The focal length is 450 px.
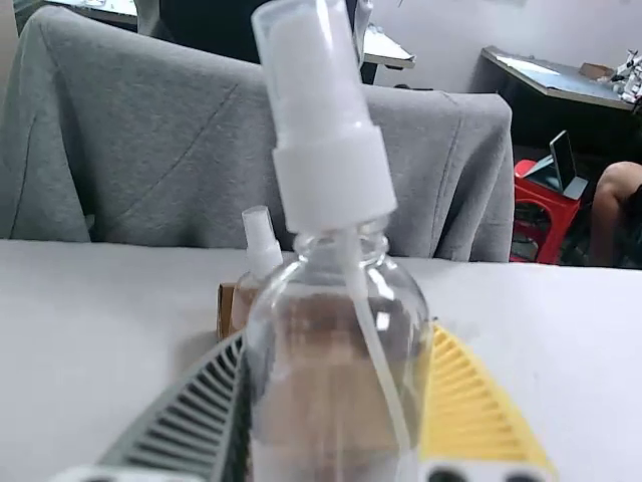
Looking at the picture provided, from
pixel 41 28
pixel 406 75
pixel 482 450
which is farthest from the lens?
pixel 406 75

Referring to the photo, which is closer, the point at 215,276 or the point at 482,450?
the point at 482,450

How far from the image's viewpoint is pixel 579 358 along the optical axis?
0.435 m

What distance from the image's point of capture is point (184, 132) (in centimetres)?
43.9

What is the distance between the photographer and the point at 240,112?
0.429 m

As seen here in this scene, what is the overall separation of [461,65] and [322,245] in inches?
94.22

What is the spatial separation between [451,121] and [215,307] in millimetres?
296

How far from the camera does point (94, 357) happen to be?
359 millimetres

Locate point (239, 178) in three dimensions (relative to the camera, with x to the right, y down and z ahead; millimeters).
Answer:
(-86, -67, 468)

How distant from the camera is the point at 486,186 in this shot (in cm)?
49.7

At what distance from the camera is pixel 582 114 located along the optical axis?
6.263 feet

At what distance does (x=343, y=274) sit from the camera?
0.091m

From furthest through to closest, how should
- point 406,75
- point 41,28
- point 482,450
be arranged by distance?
point 406,75
point 41,28
point 482,450

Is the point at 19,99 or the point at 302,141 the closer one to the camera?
the point at 302,141

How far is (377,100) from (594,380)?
0.328 m

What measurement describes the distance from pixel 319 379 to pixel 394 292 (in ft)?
0.078

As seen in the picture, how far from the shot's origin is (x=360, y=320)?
9.1cm

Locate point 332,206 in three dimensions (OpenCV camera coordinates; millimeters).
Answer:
(2, -7, 89)

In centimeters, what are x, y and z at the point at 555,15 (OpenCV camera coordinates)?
(109.0, -106.7, 213.1)

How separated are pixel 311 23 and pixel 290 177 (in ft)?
0.094

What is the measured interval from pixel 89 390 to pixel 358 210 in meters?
0.325

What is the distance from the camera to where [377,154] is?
91 mm

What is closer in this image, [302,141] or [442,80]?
[302,141]
